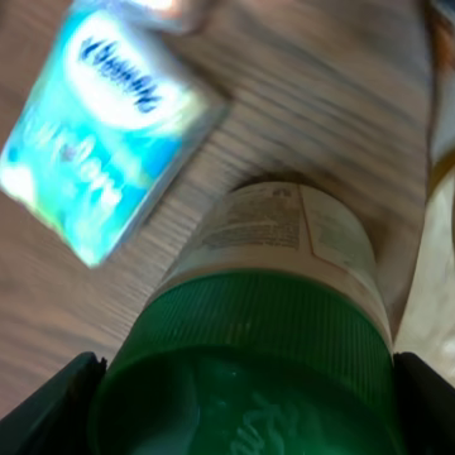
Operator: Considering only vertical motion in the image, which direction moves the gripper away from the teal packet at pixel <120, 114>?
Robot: down
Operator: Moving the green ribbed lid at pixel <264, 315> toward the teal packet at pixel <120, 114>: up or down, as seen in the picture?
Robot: up
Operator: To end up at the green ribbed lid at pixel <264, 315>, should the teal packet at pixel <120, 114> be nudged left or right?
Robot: right
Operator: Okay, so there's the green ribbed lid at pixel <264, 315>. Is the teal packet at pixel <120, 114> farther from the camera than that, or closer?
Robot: farther
